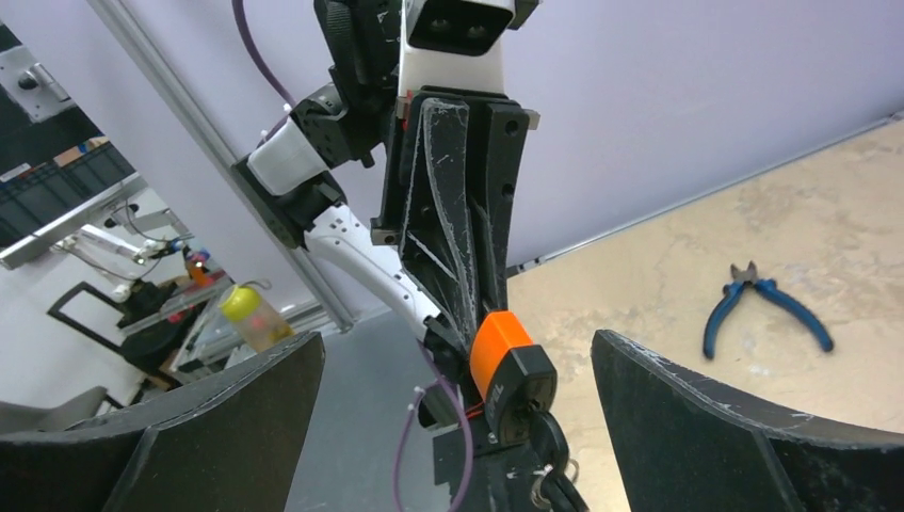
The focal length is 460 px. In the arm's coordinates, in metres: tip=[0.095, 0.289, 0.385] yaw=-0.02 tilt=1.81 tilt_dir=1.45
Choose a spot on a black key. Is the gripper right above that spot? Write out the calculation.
Black key: pixel (546, 432)
Spot straight below the gripper: below the image
Gap right in the image ≈ 0.012 m
Gap up in the image ≈ 0.004 m
Image right, in the arm's axes = (cos(yaw), sin(yaw)) = (cos(-0.02), sin(-0.02)) = (1.000, -0.020)
Image up, in the arm's axes = (-sin(yaw), cos(yaw)) = (0.020, 1.000)
Move = gap right × image right + gap up × image up = 0.012 × (1.000, -0.020) + 0.004 × (0.020, 1.000) = (0.012, 0.004) m
Goal = tip + move = (0.095, 0.289) + (0.012, 0.004) = (0.107, 0.293) m
Distance to move = √(0.012² + 0.004²) = 0.013 m
Lined up (within 0.02 m)? 0.013 < 0.02, so yes
